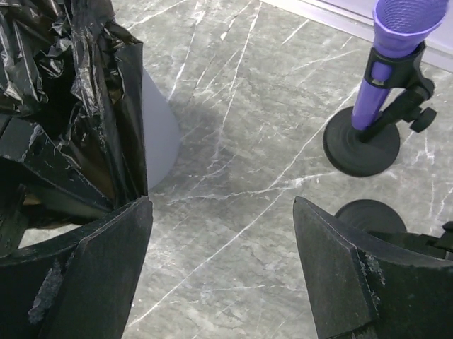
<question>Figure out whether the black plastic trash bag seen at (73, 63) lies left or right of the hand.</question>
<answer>Should be left.</answer>
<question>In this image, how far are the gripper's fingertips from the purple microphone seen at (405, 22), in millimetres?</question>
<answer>Looks like 190 mm.</answer>
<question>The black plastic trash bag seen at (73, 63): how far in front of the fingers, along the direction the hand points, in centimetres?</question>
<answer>About 10.2 cm along the axis.</answer>
